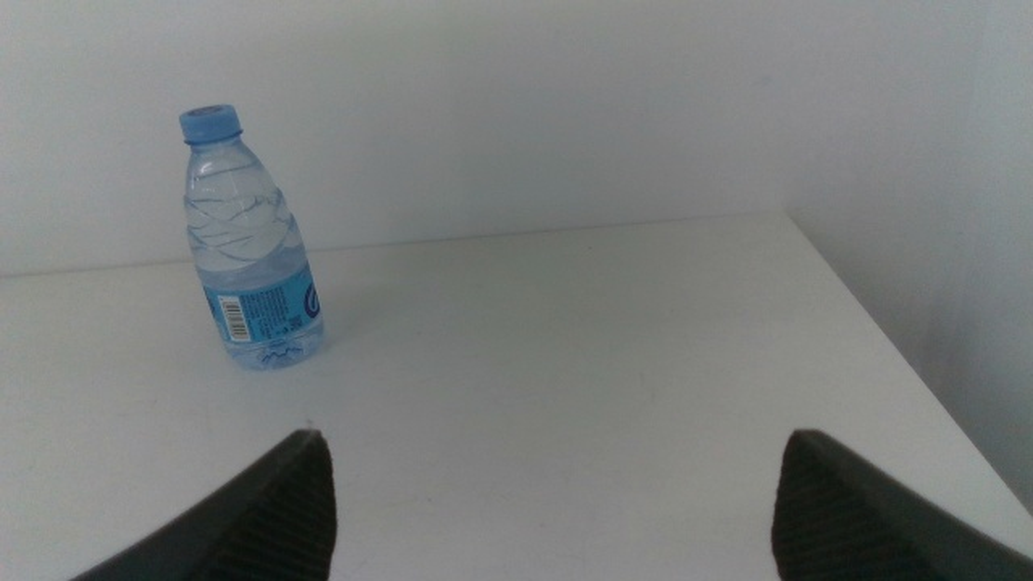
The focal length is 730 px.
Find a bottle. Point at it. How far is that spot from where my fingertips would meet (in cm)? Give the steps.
Where the fingertips would meet: at (551, 490), depth ~ 11.9 cm
Bottle: at (242, 226), depth ~ 43.9 cm
Forward = object depth - fingertip depth = 43.9 - 11.9 = 32.0 cm
Right of the fingertips ~ -16.5 cm
Down from the fingertips ~ -7.2 cm
Total distance = sqrt(forward**2 + right**2 + down**2) = sqrt(32.0**2 + (-16.5)**2 + (-7.2)**2) = 36.7 cm
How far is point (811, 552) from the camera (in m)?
0.11
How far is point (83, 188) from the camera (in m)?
0.62
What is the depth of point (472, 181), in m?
0.62
